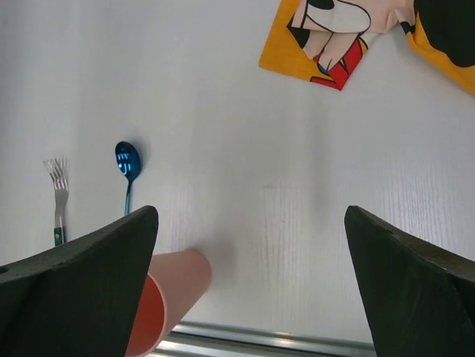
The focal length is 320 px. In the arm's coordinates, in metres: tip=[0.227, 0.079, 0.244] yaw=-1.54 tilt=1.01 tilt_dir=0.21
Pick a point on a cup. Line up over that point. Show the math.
Cup: pixel (178, 279)
Where the gripper would land: (307, 204)
Gap right in the image ≈ -0.115 m
Gap up in the image ≈ -0.073 m
Image right, in the arm's axes = (cos(yaw), sin(yaw)) = (cos(-1.54), sin(-1.54)) = (0.031, -1.000)
Image up, in the arm's axes = (-sin(yaw), cos(yaw)) = (1.000, 0.031)
Move = gap right × image right + gap up × image up = -0.115 × (0.031, -1.000) + (-0.073) × (1.000, 0.031) = (-0.077, 0.113) m
Target = tip + move = (0.227, 0.079) + (-0.077, 0.113) = (0.150, 0.192) m
Length of the move = √((-0.077)² + 0.113²) = 0.137 m
Lined up before moving (within 0.02 m)? 0.137 ≥ 0.02, so no
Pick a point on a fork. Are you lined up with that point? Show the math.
Fork: pixel (56, 166)
Where the gripper would land: (307, 204)
Gap right in the image ≈ -0.379 m
Gap up in the image ≈ 0.054 m
Image right, in the arm's axes = (cos(yaw), sin(yaw)) = (cos(-1.54), sin(-1.54)) = (0.031, -1.000)
Image up, in the arm's axes = (-sin(yaw), cos(yaw)) = (1.000, 0.031)
Move = gap right × image right + gap up × image up = -0.379 × (0.031, -1.000) + 0.054 × (1.000, 0.031) = (0.042, 0.381) m
Target = tip + move = (0.227, 0.079) + (0.042, 0.381) = (0.269, 0.460) m
Length of the move = √(0.042² + 0.381²) = 0.383 m
Lined up (within 0.02 m)? 0.383 ≥ 0.02, so no
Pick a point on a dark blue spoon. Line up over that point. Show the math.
Dark blue spoon: pixel (127, 158)
Where the gripper would land: (307, 204)
Gap right in the image ≈ -0.233 m
Gap up in the image ≈ 0.059 m
Image right, in the arm's axes = (cos(yaw), sin(yaw)) = (cos(-1.54), sin(-1.54)) = (0.031, -1.000)
Image up, in the arm's axes = (-sin(yaw), cos(yaw)) = (1.000, 0.031)
Move = gap right × image right + gap up × image up = -0.233 × (0.031, -1.000) + 0.059 × (1.000, 0.031) = (0.052, 0.235) m
Target = tip + move = (0.227, 0.079) + (0.052, 0.235) = (0.279, 0.314) m
Length of the move = √(0.052² + 0.235²) = 0.241 m
Lined up before moving (within 0.02 m)? 0.241 ≥ 0.02, so no
